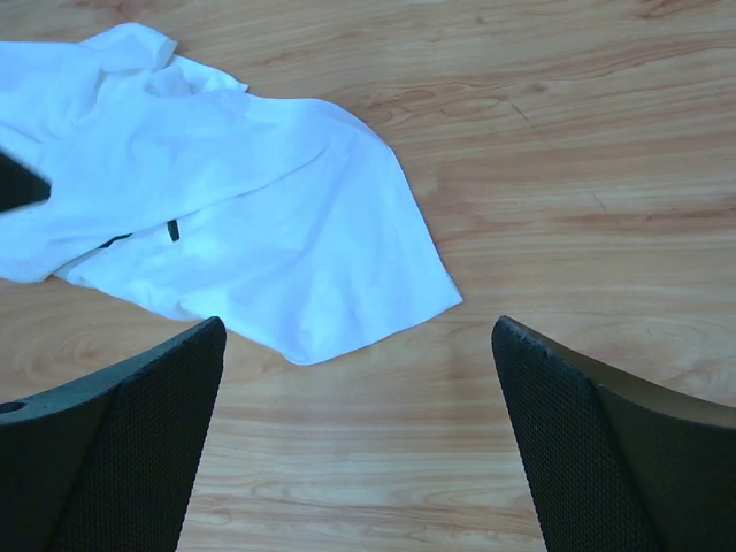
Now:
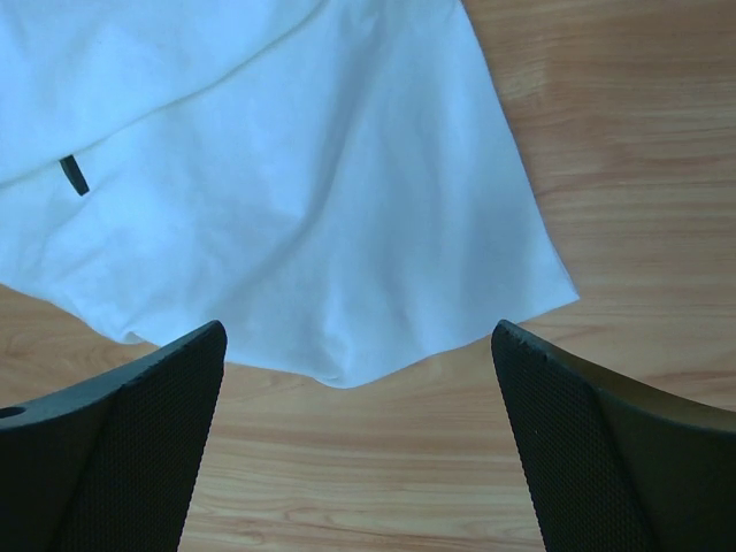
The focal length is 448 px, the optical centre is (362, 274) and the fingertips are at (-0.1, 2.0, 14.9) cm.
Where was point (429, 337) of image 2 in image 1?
[369, 330]
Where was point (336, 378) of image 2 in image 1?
[301, 360]
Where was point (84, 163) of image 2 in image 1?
[181, 224]
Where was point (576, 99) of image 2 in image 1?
[453, 194]
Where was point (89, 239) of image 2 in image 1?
[170, 261]
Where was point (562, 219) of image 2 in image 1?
[450, 255]
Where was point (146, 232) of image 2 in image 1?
[205, 261]
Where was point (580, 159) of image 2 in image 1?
[457, 223]
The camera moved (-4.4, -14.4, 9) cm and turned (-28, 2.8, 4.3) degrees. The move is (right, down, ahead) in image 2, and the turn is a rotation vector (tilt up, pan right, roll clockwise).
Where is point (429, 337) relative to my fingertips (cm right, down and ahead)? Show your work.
Match in image 1: (369, 330)
Lens distortion: small
With the camera's turn undone = (369, 330) rotated by (28, -2.8, -4.3) degrees = (342, 103)
Shift in y = 103 - 337 = -234 px
Pixels from centre = 103 - 274 = -171 px
Depth = (focal length * move down - pixels from centre * move ahead) / shift = (448 * (-14.4) - (-171) * 9) / (-234) = (-6451.2 - (-1539)) / (-234) = -4912.2 / (-234) = 21.0 cm
Right of the camera = (x - centre x) * depth / focal length = (429 - 362) * 21.0 / 448 = 3.1 cm
Down from the camera = (y - centre y) * depth / focal length = (337 - 274) * 21.0 / 448 = 3.0 cm
From the fingertips = (right, down, depth) - fingertips = (3.1, 3.0, 21.0) - (-0.1, 2.0, 14.9) = (3.2, 1.0, 6.1) cm
Is that point where the fingertips would close? no
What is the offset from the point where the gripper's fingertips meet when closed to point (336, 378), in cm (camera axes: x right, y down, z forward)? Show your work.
Match in image 1: (301, 360)
Lens distortion: small
With the camera's turn undone = (301, 360) rotated by (28, -2.8, -4.3) degrees = (275, 141)
Shift in y = 141 - 378 = -237 px
Pixels from centre = 141 - 274 = -133 px
Depth = (focal length * move down - pixels from centre * move ahead) / shift = (448 * (-14.4) - (-133) * 9) / (-237) = (-6451.2 - (-1197)) / (-237) = -5254.2 / (-237) = 22.2 cm
Right of the camera = (x - centre x) * depth / focal length = (336 - 362) * 22.2 / 448 = -1.3 cm
Down from the camera = (y - centre y) * depth / focal length = (378 - 274) * 22.2 / 448 = 5.2 cm
From the fingertips = (right, down, depth) - fingertips = (-1.3, 5.2, 22.2) - (-0.1, 2.0, 14.9) = (-1.2, 3.2, 7.3) cm
Is that point where the fingertips would close? no
